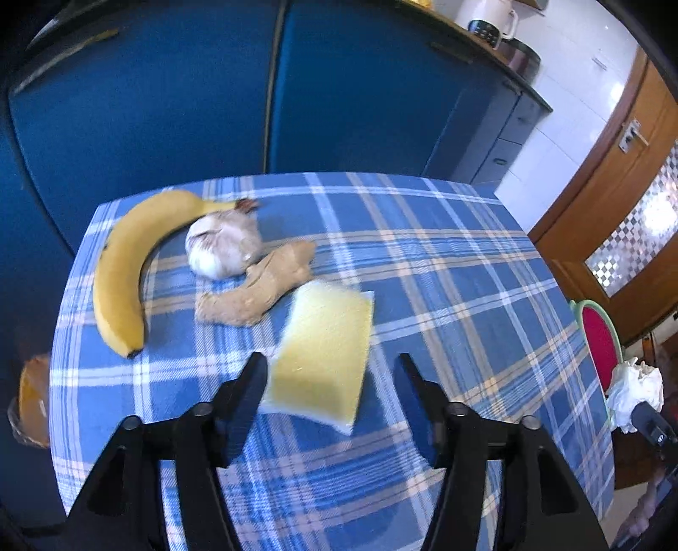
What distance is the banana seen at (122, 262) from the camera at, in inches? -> about 5.4in
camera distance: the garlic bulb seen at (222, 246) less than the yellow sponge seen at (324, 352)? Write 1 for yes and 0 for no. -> 0
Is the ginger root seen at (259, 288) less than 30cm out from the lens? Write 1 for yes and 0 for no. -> 1
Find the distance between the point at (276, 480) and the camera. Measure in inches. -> about 4.5in
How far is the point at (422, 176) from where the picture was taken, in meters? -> about 0.684m
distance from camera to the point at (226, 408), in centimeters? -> about 7.4cm
